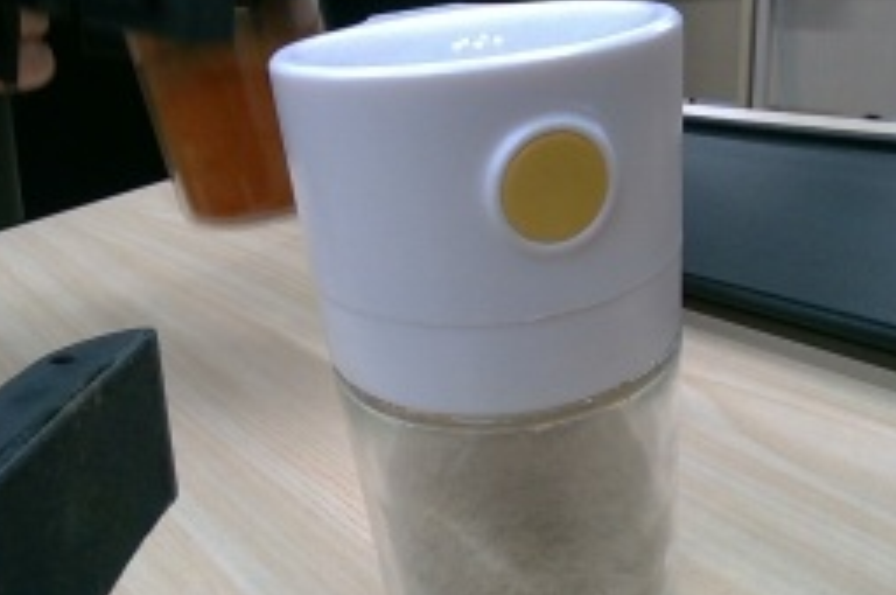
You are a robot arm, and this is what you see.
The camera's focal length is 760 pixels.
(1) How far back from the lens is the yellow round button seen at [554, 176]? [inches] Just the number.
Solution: 3
